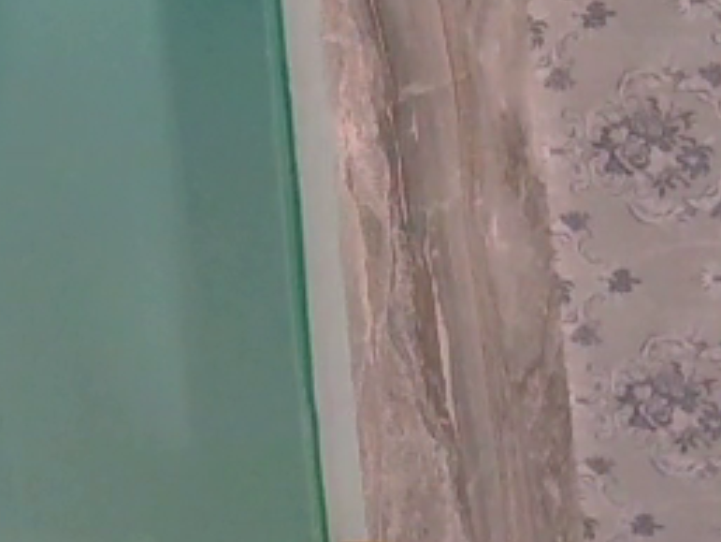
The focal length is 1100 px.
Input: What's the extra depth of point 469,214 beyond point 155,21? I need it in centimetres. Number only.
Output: 25.0
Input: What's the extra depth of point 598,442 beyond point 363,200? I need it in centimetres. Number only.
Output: 19.5
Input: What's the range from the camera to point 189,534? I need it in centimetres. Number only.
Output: 13.8
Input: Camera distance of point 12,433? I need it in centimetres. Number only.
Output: 14.2
